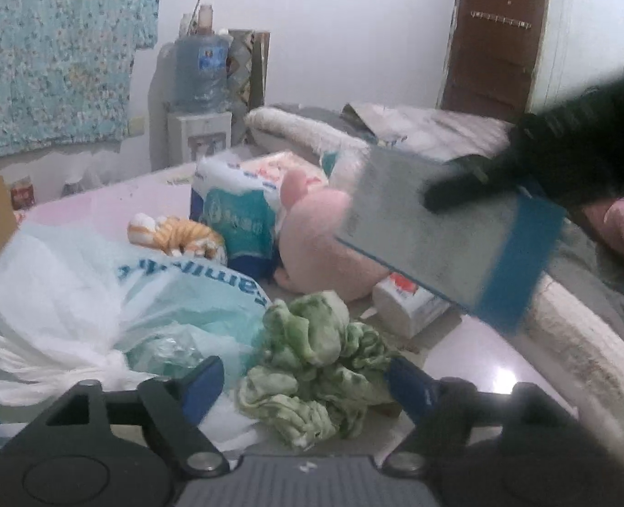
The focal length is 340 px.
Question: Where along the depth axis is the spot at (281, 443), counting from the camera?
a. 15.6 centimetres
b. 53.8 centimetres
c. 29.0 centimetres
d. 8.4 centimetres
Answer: a

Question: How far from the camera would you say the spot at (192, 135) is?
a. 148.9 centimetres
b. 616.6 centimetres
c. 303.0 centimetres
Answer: a

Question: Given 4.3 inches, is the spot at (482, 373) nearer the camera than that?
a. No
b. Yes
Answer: a

